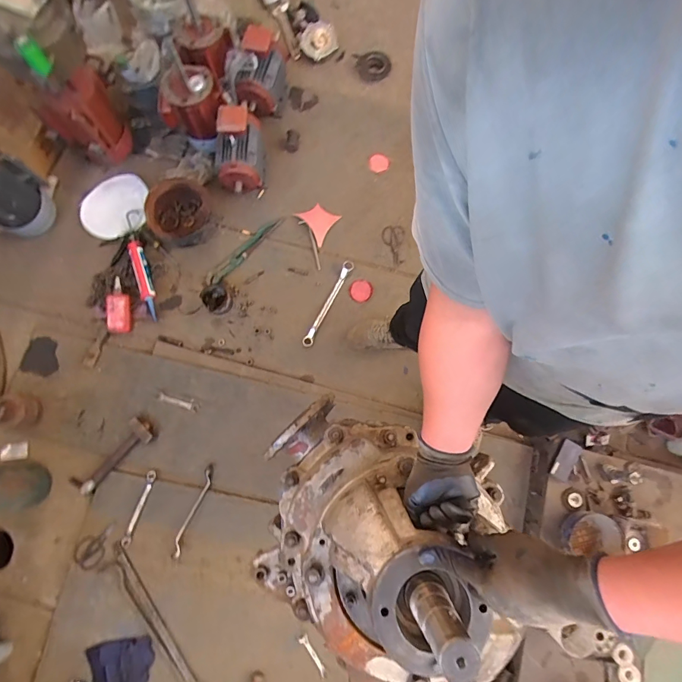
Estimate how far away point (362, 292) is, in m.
1.529
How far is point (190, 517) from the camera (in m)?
1.333
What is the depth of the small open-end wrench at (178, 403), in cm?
143.2
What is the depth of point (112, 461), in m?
1.332
